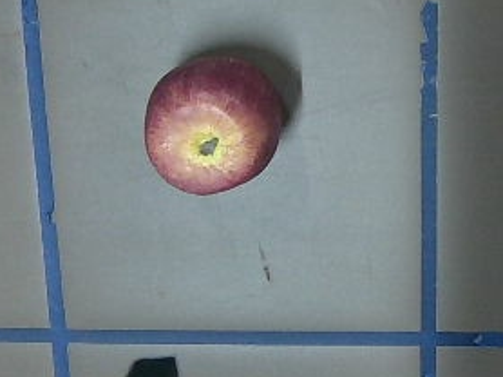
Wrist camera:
Is the red apple at pixel (212, 125)'s width under 110 mm? (yes/no) Answer: yes
Depth to the red apple at pixel (212, 125), please. Answer in millimeters. Answer: 445 mm
